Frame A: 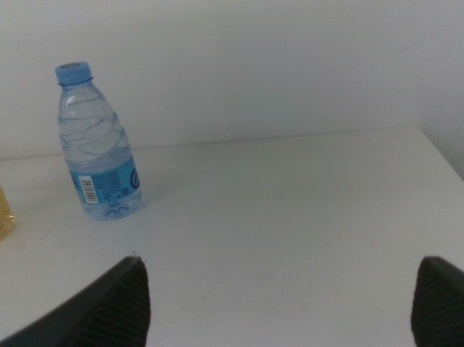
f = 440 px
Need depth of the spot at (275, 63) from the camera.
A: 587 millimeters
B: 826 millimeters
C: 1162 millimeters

A

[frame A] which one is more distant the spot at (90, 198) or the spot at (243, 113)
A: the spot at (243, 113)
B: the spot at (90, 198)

A

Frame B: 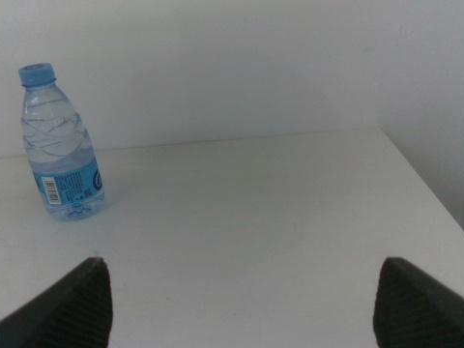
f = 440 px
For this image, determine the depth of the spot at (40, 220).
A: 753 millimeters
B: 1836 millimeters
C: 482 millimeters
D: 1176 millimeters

C

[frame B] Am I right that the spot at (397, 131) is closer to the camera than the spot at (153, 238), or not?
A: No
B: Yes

A

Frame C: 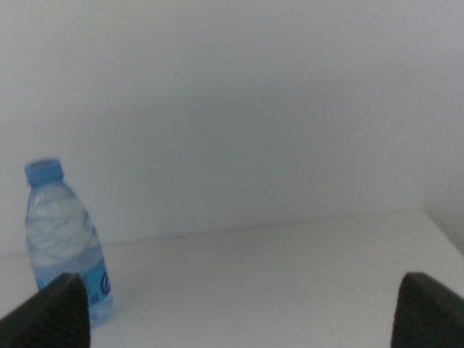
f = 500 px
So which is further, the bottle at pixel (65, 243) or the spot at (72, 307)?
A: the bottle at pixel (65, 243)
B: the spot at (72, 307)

A

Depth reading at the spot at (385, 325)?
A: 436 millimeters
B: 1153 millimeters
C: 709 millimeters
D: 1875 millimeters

A

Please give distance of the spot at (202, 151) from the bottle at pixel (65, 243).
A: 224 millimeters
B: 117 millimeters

A

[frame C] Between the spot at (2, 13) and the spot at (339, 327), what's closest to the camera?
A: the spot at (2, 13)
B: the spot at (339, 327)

B

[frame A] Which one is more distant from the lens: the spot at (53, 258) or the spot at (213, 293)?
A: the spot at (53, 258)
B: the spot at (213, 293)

A

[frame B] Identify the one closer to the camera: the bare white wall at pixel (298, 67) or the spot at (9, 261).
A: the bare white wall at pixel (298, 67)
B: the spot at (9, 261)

B

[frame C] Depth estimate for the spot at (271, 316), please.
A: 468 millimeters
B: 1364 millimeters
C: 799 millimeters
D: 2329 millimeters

A

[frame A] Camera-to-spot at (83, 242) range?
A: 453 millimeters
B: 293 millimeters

A

